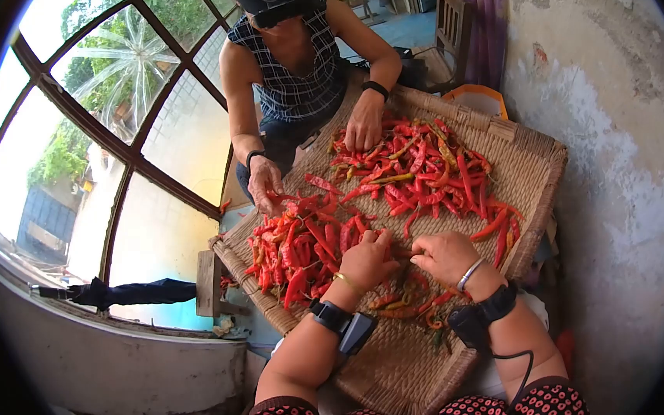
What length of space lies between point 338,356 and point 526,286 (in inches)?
23.40

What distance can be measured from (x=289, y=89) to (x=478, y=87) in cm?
62.0

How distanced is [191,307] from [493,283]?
1.063 metres

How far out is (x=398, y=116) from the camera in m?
0.545

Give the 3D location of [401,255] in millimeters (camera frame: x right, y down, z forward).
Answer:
(134, 95, 447)

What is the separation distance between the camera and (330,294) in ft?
1.154

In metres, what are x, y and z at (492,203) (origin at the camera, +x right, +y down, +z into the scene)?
(0.324, -0.002, 0.405)

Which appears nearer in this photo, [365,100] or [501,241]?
[501,241]

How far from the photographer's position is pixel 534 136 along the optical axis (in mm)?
321

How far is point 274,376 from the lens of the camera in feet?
0.913

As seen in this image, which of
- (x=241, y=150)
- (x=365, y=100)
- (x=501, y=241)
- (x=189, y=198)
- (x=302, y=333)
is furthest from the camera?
(x=189, y=198)

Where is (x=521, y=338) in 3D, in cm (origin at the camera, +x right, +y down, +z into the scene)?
(23.6, 17.4, 19.7)

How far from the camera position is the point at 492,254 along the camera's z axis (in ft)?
1.282

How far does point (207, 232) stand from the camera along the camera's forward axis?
1.095m

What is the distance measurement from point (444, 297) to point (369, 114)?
40.3 cm

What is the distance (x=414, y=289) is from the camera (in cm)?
40.7

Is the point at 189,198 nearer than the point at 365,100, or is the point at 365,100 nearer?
the point at 365,100

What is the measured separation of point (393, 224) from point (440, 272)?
0.199m

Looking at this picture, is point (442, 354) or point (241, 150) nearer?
point (442, 354)

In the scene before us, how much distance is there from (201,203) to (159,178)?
0.276 m

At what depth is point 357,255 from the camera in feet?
1.280

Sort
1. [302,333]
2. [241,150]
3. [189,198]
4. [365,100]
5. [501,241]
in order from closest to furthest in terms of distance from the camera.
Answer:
[302,333] → [501,241] → [365,100] → [241,150] → [189,198]

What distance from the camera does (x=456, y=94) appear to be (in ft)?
2.137
